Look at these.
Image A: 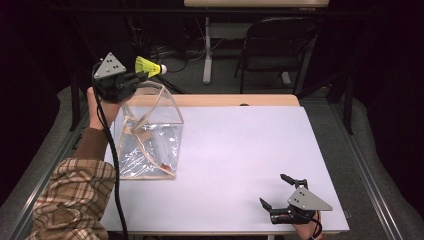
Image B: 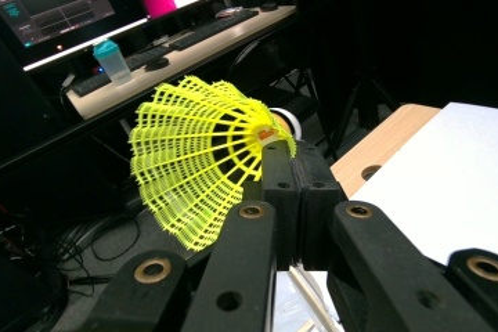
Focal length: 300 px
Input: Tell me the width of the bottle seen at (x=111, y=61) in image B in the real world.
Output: 85 mm
